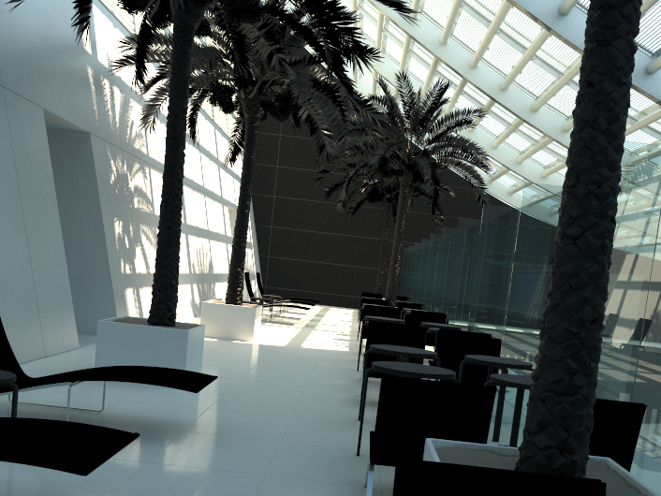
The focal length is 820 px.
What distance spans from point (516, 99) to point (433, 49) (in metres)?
2.47

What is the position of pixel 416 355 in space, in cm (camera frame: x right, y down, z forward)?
(83, 103, 781)

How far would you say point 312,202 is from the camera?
1351 inches

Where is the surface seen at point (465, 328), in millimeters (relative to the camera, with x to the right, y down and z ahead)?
(2428, 1429, 14534)

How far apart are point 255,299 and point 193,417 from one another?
14849 millimetres

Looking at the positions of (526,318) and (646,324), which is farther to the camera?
(526,318)

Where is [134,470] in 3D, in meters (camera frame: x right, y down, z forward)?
(-1.32, 1.48, 5.37)

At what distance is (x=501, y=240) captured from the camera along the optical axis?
1174 cm

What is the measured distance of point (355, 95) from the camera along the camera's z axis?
438 inches

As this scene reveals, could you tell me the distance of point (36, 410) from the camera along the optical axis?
7010mm

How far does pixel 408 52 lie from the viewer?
81.3 feet

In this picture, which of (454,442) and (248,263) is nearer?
(454,442)

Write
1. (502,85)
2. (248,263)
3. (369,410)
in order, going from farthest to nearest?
(248,263) → (502,85) → (369,410)

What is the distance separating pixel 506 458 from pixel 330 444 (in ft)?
9.77

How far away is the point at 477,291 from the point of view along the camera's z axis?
38.5 ft

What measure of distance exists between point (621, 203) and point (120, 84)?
38.9 ft

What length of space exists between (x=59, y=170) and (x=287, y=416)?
24.4ft

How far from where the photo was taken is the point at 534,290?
29.2 feet

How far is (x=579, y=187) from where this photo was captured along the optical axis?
3776mm

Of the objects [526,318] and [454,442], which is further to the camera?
[526,318]

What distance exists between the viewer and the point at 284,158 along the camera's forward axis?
3442cm

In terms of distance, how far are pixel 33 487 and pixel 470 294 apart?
1068 cm

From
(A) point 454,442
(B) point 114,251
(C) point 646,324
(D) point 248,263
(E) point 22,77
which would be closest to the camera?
(A) point 454,442
